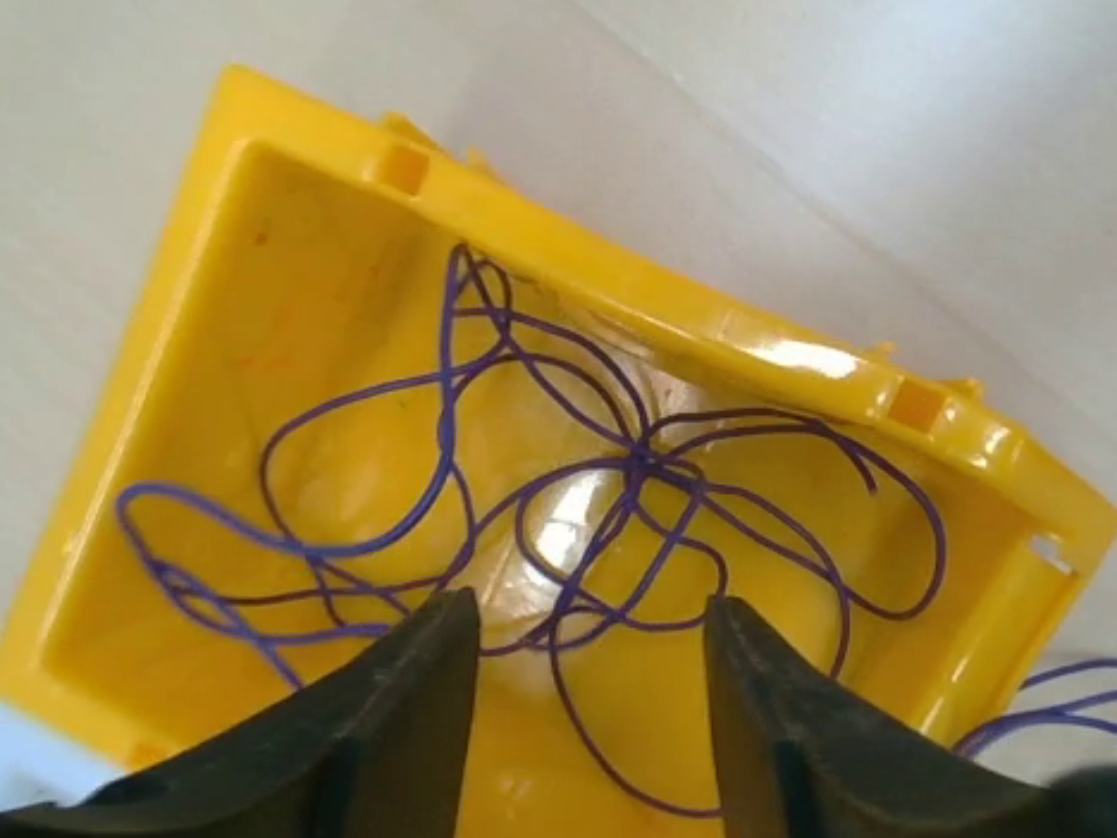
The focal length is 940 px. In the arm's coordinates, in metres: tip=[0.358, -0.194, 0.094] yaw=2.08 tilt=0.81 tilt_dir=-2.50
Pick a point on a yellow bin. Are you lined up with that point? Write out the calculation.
Yellow bin: pixel (316, 220)
Going straight down, the gripper lands at: (647, 548)
Offset right in the picture ≈ -0.055 m
Offset up in the picture ≈ 0.067 m
Picture right, in the arm's axes = (cos(yaw), sin(yaw)) = (cos(2.08), sin(2.08)) = (-0.487, 0.873)
Picture up, in the arm's axes = (-sin(yaw), cos(yaw)) = (-0.873, -0.487)
Move = offset right · picture right + offset up · picture up = -0.055 · (-0.487, 0.873) + 0.067 · (-0.873, -0.487) = (-0.032, -0.081) m
Goal = tip + move = (0.358, -0.194) + (-0.032, -0.081) = (0.326, -0.275) m
Length of the move = √((-0.032)² + (-0.081)²) = 0.087 m
Lined up (within 0.02 m)? 0.087 ≥ 0.02, so no
